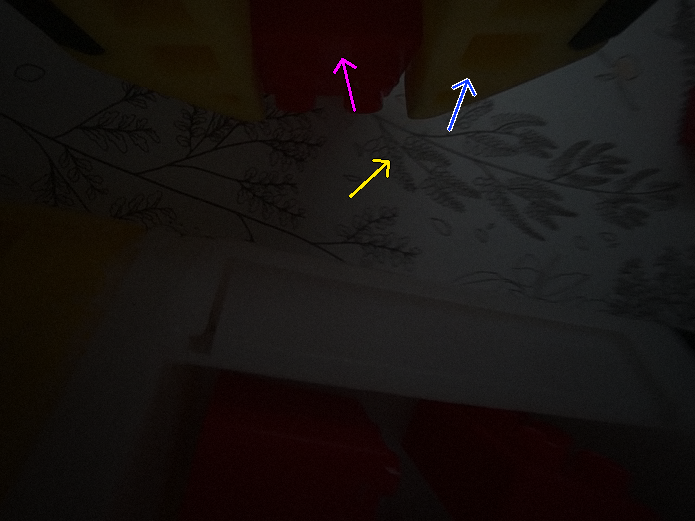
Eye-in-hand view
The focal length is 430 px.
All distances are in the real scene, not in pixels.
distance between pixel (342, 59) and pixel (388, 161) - 4 centimetres
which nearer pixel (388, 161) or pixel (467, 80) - pixel (467, 80)
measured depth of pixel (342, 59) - 8 centimetres
